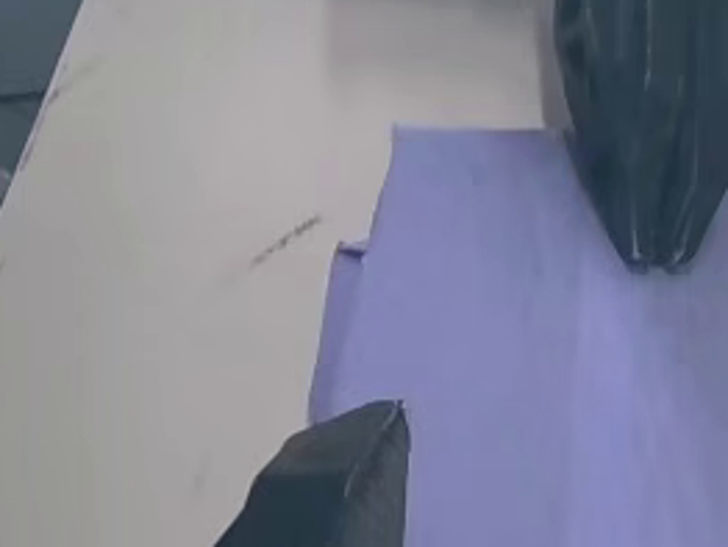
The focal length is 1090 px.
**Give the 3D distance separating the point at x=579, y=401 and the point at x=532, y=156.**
approx 0.051m

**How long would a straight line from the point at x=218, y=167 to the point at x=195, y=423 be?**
roughly 0.048m

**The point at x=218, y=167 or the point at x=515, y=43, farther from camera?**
Farther: the point at x=515, y=43

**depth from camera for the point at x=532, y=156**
That's 0.192m.

